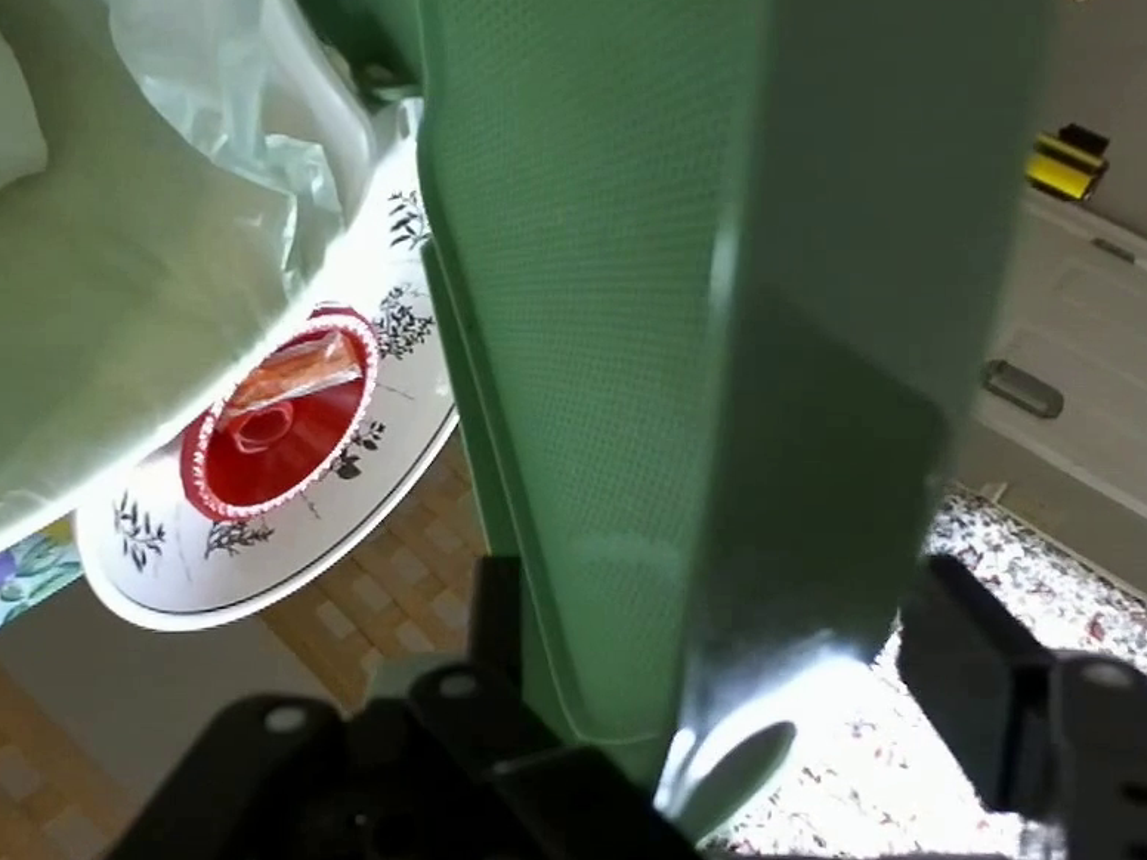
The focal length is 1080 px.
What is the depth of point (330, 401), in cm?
67.0
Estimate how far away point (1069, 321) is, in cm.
263.5
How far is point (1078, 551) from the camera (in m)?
2.081
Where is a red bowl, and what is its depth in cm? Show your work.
Pixel: (253, 457)
Edges: (193, 506), (376, 342)
Size in the image = √((376 - 193)² + (506 - 342)²) = 246 px
True size ≈ 14.3 cm
Distance from the camera = focal length × true size / size in the image = 1080 × 14.3 / 246 = 62.8 cm
